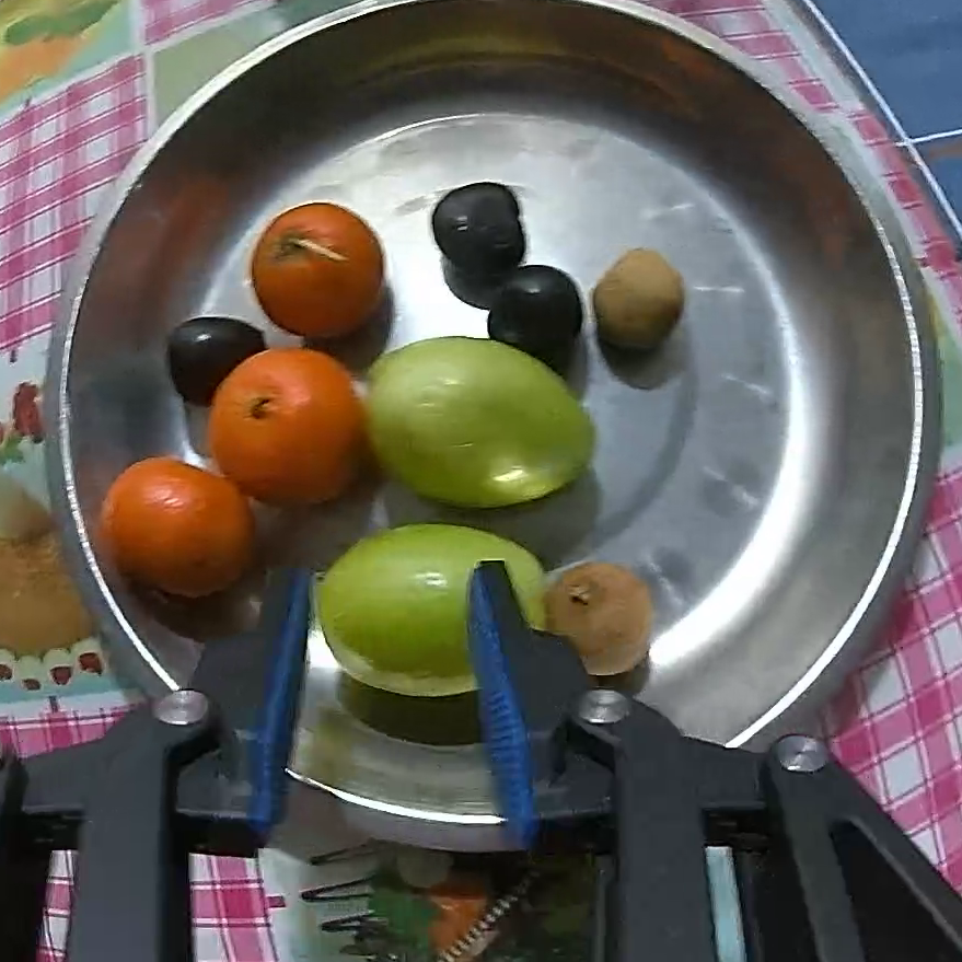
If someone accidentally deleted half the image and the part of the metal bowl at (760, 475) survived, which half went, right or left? left
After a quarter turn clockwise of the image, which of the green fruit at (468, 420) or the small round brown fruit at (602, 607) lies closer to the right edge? the green fruit
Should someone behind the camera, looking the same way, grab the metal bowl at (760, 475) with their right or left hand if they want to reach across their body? left
